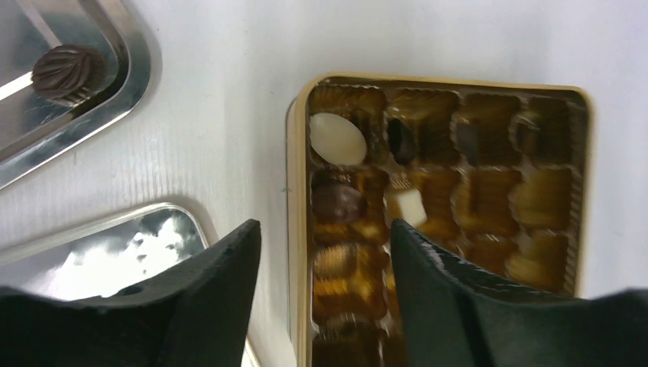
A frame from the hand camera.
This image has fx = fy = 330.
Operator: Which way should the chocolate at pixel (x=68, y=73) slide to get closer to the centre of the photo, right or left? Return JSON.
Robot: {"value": "right"}
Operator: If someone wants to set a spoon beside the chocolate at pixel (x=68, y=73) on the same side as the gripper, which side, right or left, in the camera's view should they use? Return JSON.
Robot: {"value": "right"}
